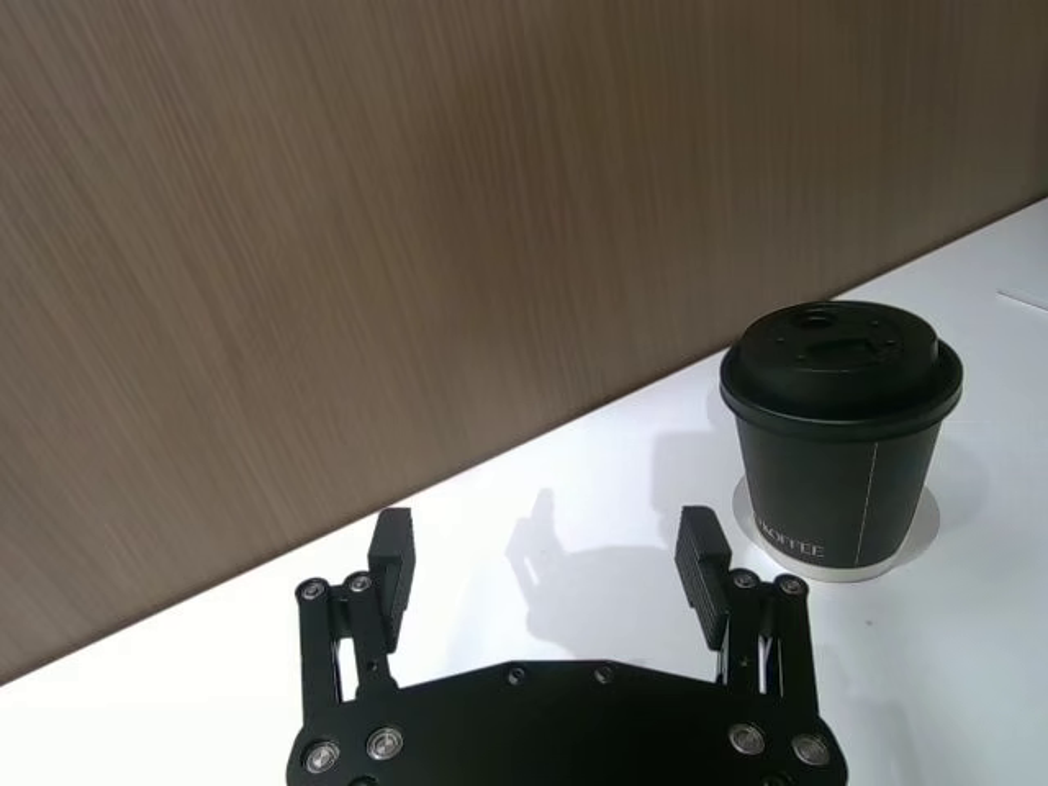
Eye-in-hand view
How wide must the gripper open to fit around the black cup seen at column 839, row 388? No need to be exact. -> Approximately 0.09 m.
